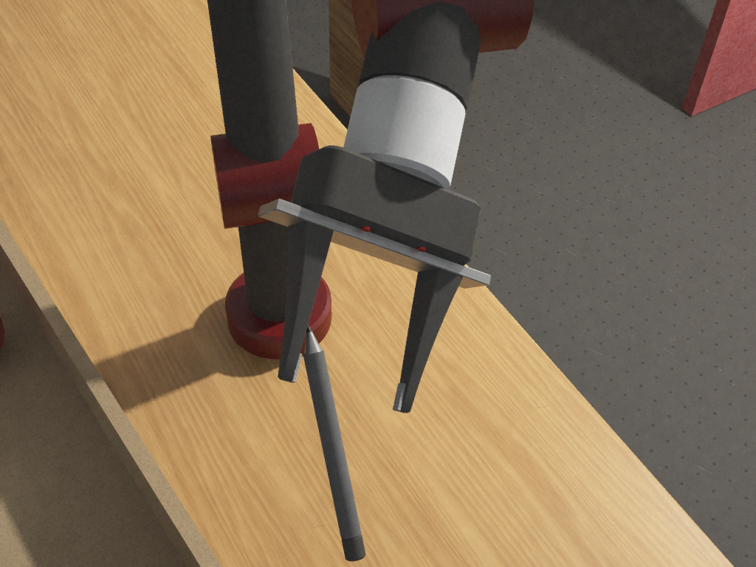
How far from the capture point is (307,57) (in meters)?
2.303

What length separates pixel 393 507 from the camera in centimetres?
85.4

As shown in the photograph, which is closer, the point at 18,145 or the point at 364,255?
the point at 364,255

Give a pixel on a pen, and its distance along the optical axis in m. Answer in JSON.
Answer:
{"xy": [333, 449], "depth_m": 0.488}

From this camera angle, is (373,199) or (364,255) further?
(364,255)

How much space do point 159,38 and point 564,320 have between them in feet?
2.950

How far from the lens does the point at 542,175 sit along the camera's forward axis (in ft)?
6.741

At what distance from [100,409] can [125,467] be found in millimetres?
66

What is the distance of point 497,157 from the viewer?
6.851ft

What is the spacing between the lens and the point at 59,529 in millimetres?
830

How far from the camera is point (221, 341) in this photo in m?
0.969

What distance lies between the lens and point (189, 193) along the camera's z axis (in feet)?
3.627

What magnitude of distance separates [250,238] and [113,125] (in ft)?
1.338

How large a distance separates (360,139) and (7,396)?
0.564 meters

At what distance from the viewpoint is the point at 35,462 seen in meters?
0.872

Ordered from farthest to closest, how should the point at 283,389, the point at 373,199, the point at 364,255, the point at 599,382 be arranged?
the point at 599,382 → the point at 364,255 → the point at 283,389 → the point at 373,199

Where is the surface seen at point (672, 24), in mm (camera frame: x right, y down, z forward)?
(731, -643, 2425)

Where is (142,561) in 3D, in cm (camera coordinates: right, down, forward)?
(-19.6, 23.1, 81.3)
